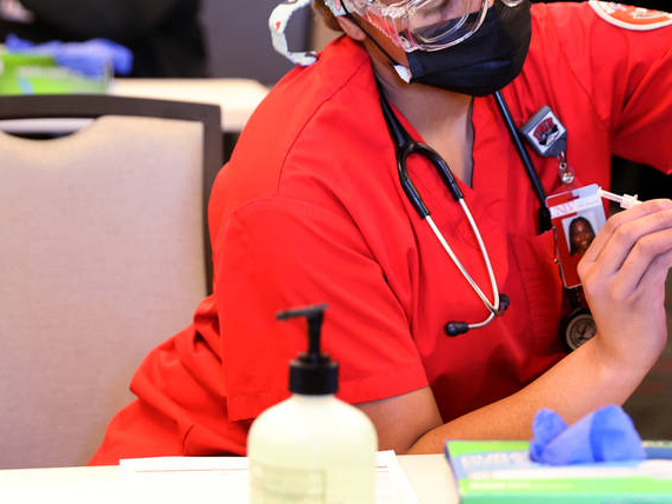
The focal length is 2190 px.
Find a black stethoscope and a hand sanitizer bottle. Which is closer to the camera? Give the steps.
Black stethoscope: at (456, 192), depth ≈ 192.2 cm
Hand sanitizer bottle: at (310, 497), depth ≈ 139.4 cm
Comparison: 139.4 < 192.2
Closer: hand sanitizer bottle
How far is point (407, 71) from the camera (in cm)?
191.0
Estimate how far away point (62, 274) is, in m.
2.24
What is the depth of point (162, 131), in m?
2.27
